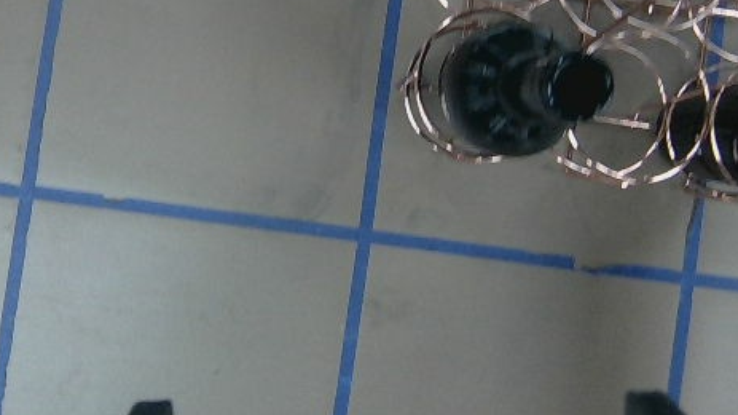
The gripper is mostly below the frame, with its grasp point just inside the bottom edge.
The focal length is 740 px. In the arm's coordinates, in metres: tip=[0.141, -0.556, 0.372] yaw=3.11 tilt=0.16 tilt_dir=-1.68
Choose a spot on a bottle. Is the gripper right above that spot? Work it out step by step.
Bottle: at (518, 90)
Where the gripper would land: (353, 256)
Gap right in the picture ≈ 0.073 m
Gap up in the picture ≈ 0.092 m
Picture right, in the arm's axes = (cos(yaw), sin(yaw)) = (cos(3.11), sin(3.11)) = (-1.000, 0.032)
Picture up, in the arm's axes = (-sin(yaw), cos(yaw)) = (-0.032, -1.000)
Move = gap right * picture right + gap up * picture up = 0.073 * (-1.000, 0.032) + 0.092 * (-0.032, -1.000) = (-0.076, -0.090) m
Goal = tip + move = (0.141, -0.556) + (-0.076, -0.090) = (0.065, -0.646) m
Distance to move = sqrt((-0.076)^2 + (-0.090)^2) = 0.118 m
Lined up (within 0.02 m)? 0.118 >= 0.02, so no
